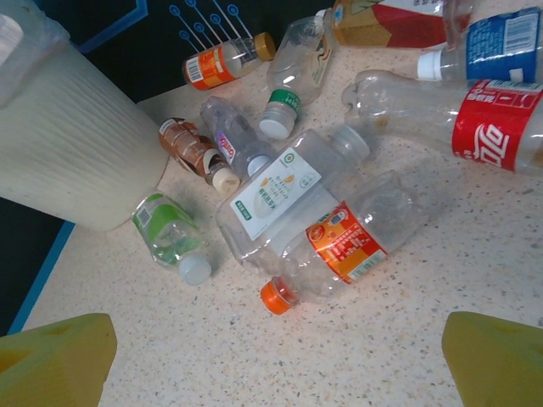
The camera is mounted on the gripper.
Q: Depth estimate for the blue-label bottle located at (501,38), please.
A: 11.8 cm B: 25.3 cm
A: B: 25.3 cm
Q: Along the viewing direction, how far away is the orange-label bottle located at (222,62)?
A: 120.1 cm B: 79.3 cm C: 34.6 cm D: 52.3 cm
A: D: 52.3 cm
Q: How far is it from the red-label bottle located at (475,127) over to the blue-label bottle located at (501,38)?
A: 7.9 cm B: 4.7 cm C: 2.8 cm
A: A: 7.9 cm
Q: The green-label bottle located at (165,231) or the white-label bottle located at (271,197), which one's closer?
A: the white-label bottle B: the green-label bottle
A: A: the white-label bottle
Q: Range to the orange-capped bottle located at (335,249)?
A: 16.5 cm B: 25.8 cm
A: B: 25.8 cm
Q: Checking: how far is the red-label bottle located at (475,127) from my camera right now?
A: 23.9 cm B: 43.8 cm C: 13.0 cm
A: A: 23.9 cm
